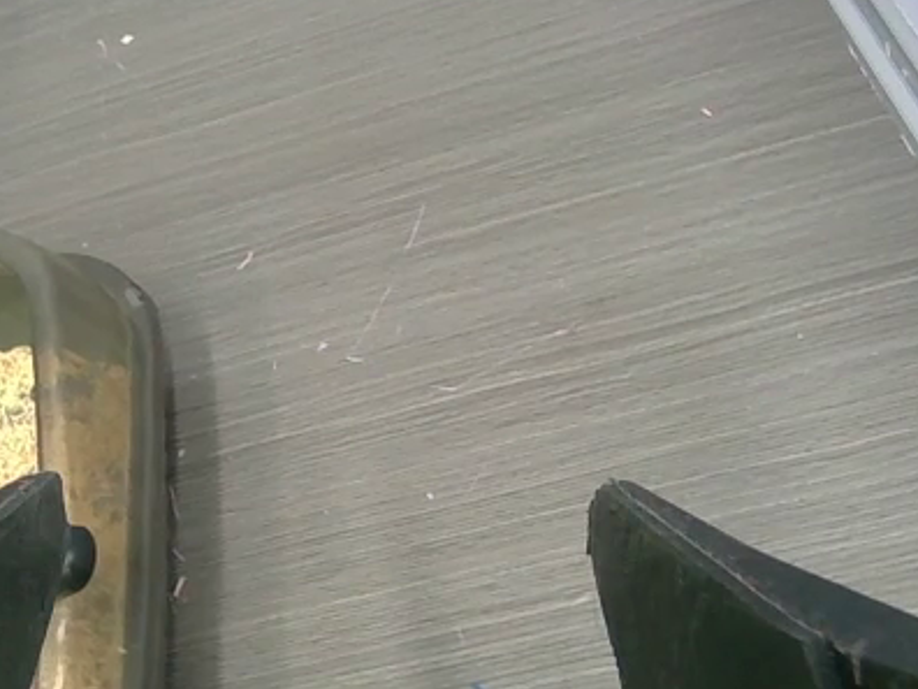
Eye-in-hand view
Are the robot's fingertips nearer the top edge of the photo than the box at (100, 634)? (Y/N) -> Y.
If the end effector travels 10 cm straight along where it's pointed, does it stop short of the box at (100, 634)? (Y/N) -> N.
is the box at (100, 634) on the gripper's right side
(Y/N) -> N.
